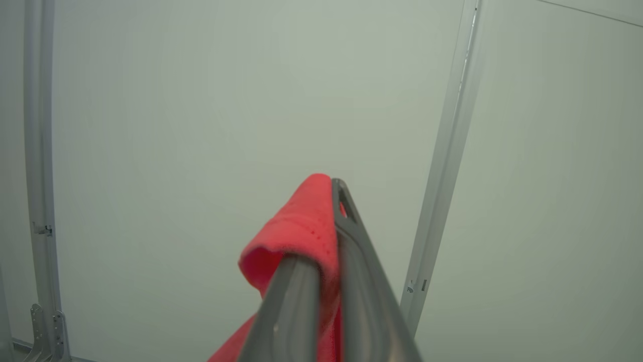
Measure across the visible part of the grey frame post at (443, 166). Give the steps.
Actual size ≈ 7.1 cm
Endpoints: (431, 164), (458, 170)
Size in pixels = √((458 - 431)² + (170 - 164)²) = 28 px
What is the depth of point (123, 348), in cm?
68.4
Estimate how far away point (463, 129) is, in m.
0.578
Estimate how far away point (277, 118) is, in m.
0.570
